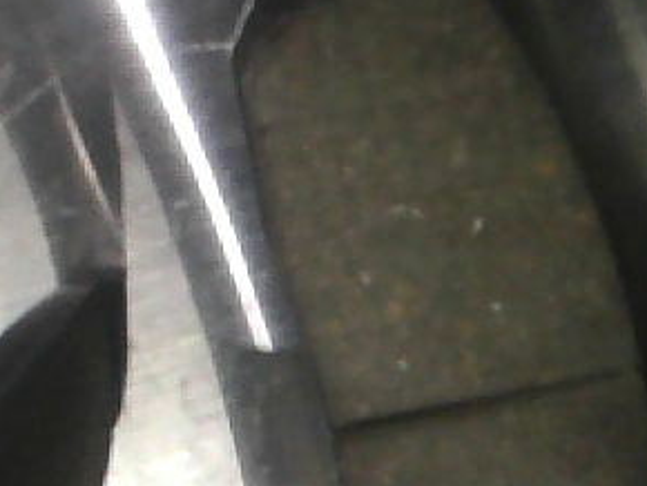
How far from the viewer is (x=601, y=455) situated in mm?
125

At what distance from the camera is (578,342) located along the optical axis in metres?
0.12

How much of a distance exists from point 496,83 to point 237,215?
0.126ft

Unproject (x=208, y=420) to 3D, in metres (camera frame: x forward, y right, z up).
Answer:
(0.146, -0.014, -0.022)

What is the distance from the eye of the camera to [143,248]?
5.46 inches

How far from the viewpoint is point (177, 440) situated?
0.484 feet

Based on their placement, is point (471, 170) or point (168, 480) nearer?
point (471, 170)

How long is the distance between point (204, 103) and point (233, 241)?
0.02 m

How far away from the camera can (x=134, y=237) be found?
138mm

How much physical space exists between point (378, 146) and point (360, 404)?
2.9 centimetres

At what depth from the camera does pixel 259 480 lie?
14.9cm

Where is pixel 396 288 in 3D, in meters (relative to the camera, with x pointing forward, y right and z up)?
(0.124, 0.008, -0.005)

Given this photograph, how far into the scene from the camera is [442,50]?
0.12 metres

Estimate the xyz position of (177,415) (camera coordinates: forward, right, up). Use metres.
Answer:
(0.146, -0.018, -0.021)

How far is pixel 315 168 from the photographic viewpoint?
12.1 centimetres

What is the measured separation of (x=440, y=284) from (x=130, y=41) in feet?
0.15

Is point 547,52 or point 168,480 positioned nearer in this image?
point 547,52

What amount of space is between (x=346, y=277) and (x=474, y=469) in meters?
0.03

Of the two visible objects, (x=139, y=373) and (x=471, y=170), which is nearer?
(x=471, y=170)

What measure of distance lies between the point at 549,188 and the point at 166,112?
4.7 centimetres

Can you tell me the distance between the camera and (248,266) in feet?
0.46
